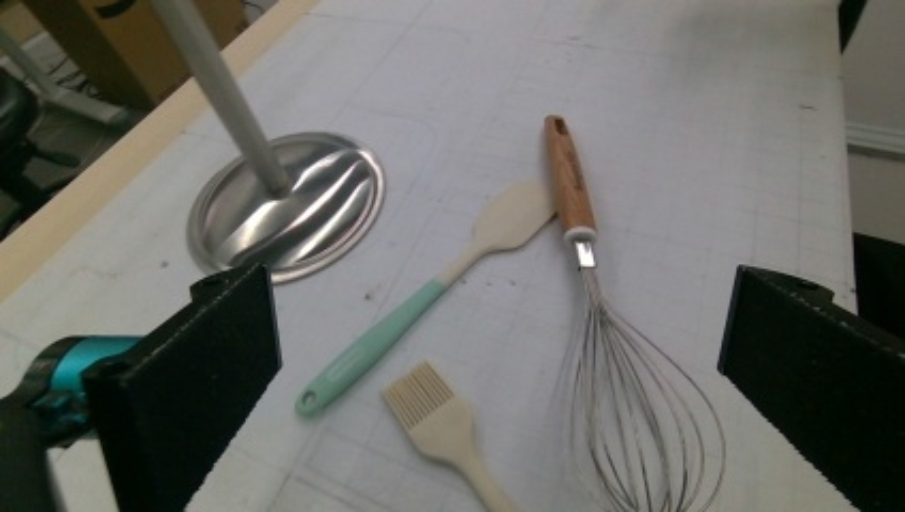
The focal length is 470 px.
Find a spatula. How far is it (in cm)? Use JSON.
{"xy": [517, 214], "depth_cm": 30.8}
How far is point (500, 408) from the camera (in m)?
0.24
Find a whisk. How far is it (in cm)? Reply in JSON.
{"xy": [645, 429], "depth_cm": 22.4}
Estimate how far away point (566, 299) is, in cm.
26.9
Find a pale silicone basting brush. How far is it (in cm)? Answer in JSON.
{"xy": [434, 417], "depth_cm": 23.4}
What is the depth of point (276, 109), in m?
0.41
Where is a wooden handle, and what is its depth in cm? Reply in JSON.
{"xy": [570, 190], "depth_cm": 28.7}
